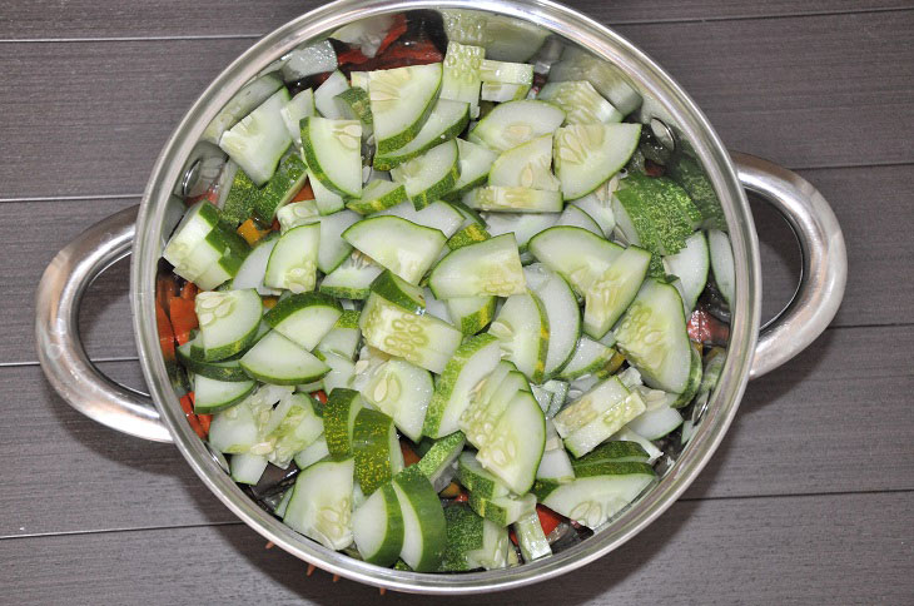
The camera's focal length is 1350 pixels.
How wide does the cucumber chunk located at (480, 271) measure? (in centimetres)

Probably around 2.0cm.

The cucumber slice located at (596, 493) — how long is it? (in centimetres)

It's about 4.5cm long.

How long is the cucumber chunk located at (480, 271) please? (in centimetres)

I make the cucumber chunk located at (480, 271) about 3.7cm.

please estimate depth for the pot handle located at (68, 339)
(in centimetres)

Maybe 52.3cm.

